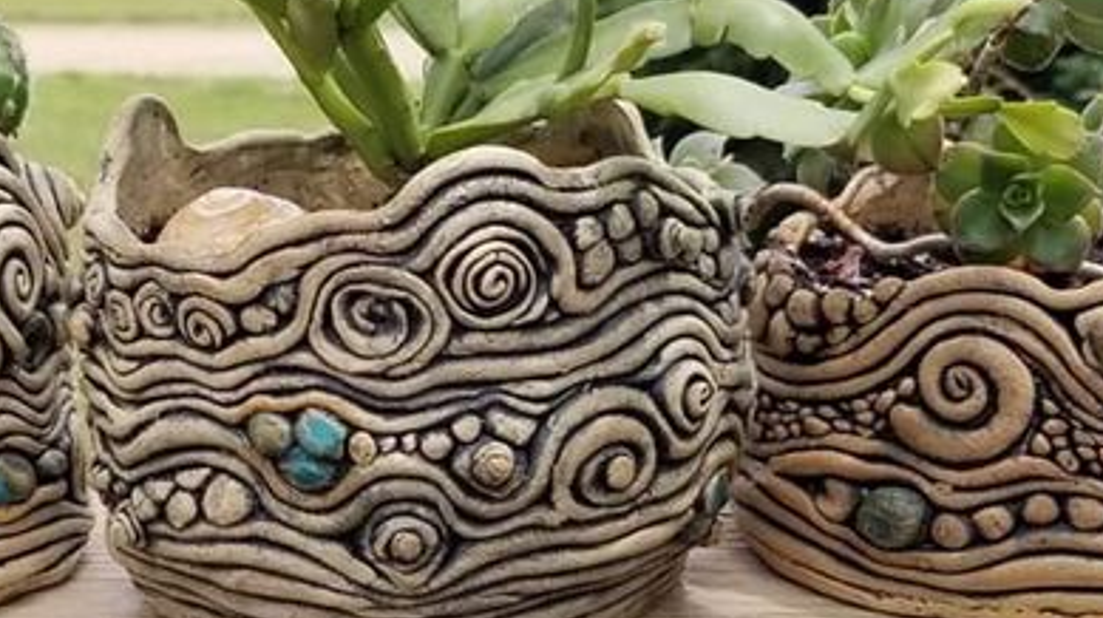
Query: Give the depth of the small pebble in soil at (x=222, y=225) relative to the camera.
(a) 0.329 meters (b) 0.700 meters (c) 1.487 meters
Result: b
